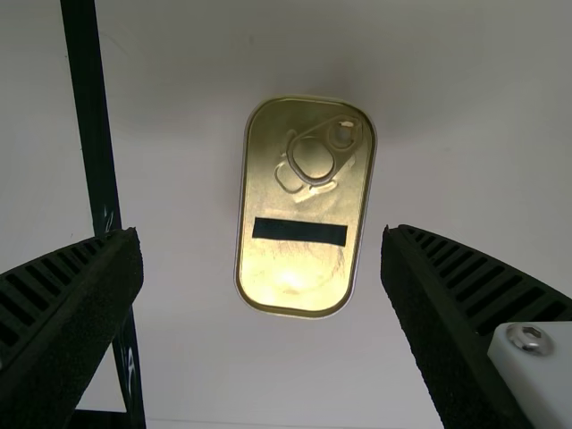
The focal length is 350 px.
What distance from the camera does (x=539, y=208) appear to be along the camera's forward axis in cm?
20.0

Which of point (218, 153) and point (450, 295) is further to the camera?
point (218, 153)

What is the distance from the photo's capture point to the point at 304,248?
164 mm

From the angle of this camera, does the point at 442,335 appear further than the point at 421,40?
No

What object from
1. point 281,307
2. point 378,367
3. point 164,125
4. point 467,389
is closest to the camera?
point 467,389

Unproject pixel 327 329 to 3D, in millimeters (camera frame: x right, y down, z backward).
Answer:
(26, 74, -225)

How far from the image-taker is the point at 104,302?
0.091 metres

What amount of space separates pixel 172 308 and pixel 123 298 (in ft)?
0.433

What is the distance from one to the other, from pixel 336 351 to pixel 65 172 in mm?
202

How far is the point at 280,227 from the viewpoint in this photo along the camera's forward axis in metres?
0.162

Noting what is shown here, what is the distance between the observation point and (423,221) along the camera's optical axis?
20.5 cm

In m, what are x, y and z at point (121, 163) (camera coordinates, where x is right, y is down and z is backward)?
(-0.097, -0.030, -0.206)

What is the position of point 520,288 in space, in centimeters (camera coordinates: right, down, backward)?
(5.2, 1.7, -7.8)

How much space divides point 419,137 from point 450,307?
0.455 ft

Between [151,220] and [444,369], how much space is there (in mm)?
185

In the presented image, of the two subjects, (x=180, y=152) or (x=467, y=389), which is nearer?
(x=467, y=389)

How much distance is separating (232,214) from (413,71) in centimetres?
12.8

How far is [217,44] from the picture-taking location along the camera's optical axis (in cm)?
18.7

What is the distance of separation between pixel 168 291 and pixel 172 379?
0.219 feet

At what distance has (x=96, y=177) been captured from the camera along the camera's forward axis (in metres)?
0.209

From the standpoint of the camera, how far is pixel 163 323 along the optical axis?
0.757 feet

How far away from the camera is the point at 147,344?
0.235 metres

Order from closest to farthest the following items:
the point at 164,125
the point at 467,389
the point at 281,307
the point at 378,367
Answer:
the point at 467,389, the point at 281,307, the point at 164,125, the point at 378,367
